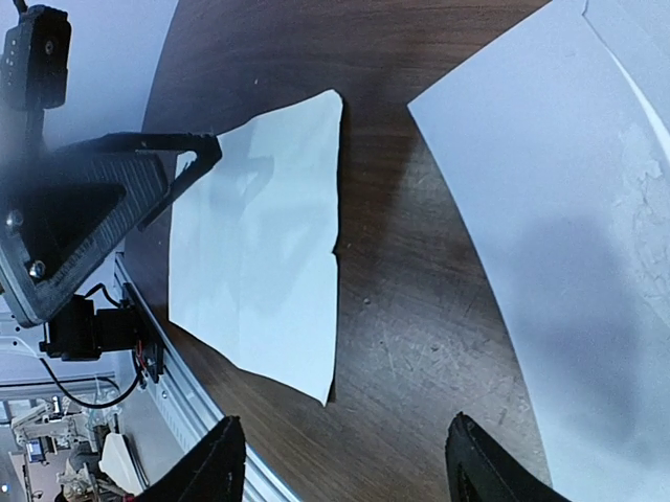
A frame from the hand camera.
- How far into the scene is point (454,362), counting from the camera?
- 5.7 inches
- What's the depth to point (382,130)?
- 6.9 inches
- Between point (312,180) and point (561,169), how far is it?
- 5.5 inches
